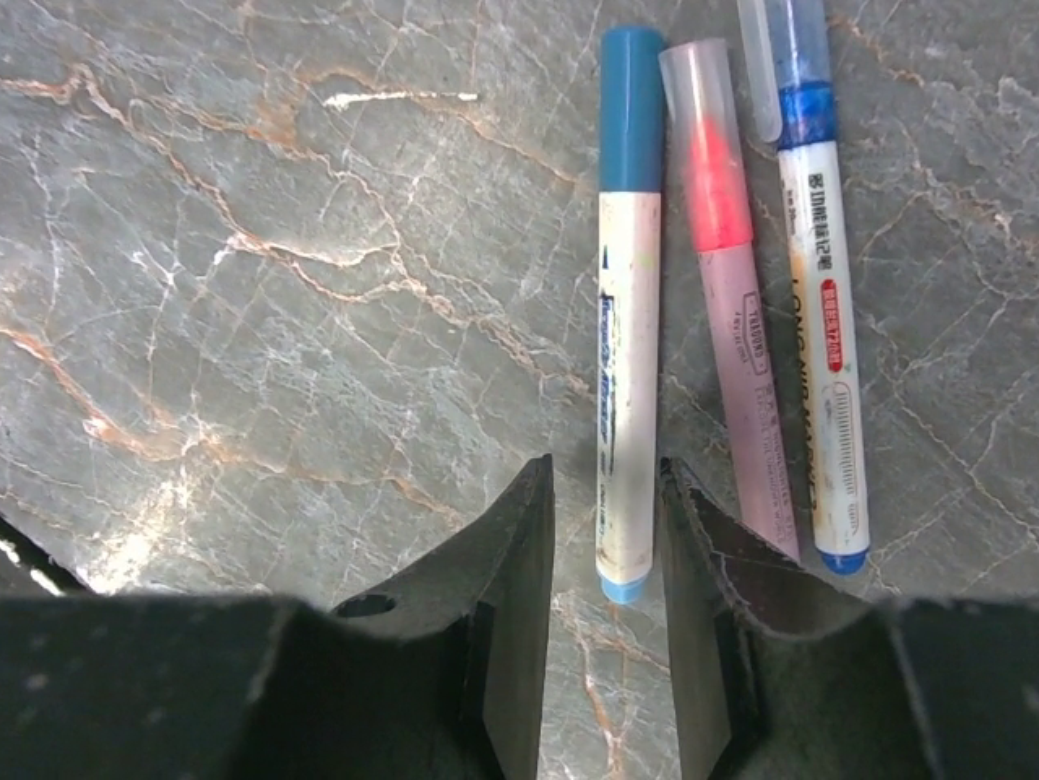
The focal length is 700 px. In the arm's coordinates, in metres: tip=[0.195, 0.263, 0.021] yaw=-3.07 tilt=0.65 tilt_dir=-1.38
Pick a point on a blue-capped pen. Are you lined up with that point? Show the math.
Blue-capped pen: pixel (629, 358)
Going straight down, the gripper lands at: (610, 461)
Gap right in the picture ≈ 0.004 m
Gap up in the picture ≈ 0.024 m
Picture right, in the arm's axes = (cos(yaw), sin(yaw)) = (cos(-3.07), sin(-3.07)) = (-0.997, -0.072)
Picture up, in the arm's axes = (-sin(yaw), cos(yaw)) = (0.072, -0.997)
Move = gap right × picture right + gap up × picture up = 0.004 × (-0.997, -0.072) + 0.024 × (0.072, -0.997) = (-0.002, -0.024) m
New position = tip + move = (0.195, 0.263) + (-0.002, -0.024) = (0.193, 0.239) m
Length of the move = √((-0.002)² + (-0.024)²) = 0.024 m
Lined up (within 0.02 m)? 0.024 ≥ 0.02, so no
